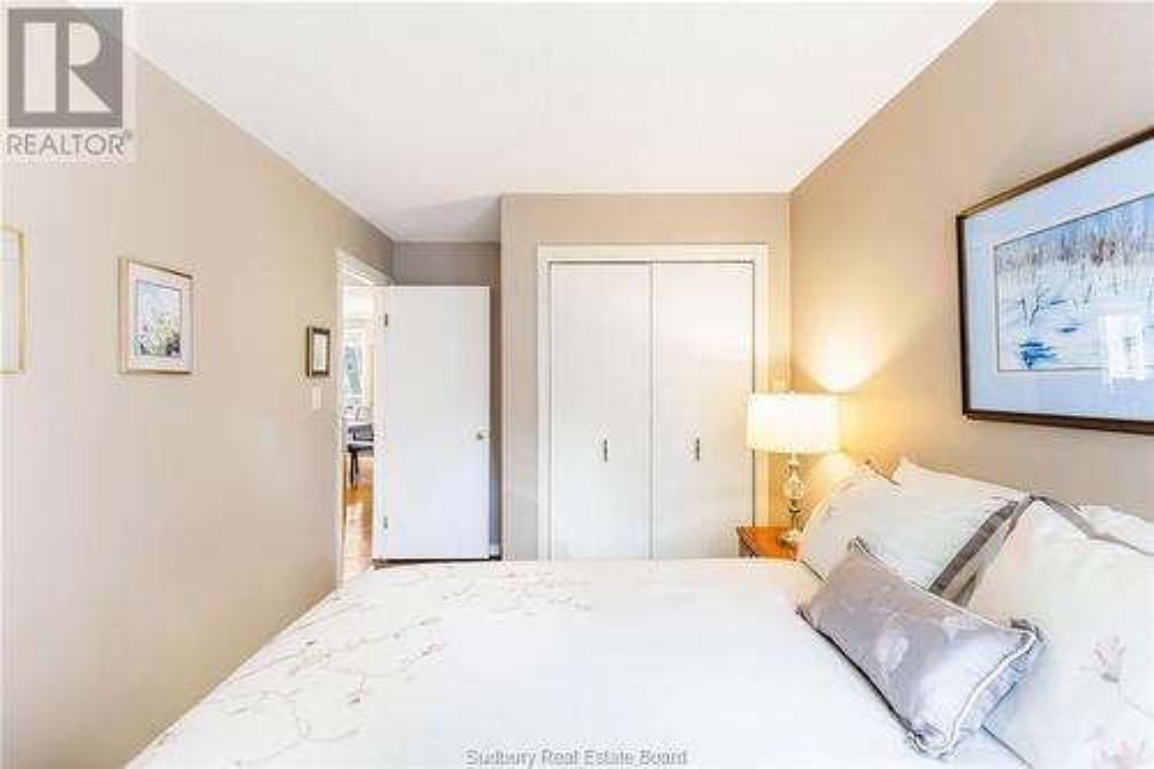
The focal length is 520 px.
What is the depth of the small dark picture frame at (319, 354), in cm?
290.6
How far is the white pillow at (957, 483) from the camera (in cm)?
140.5
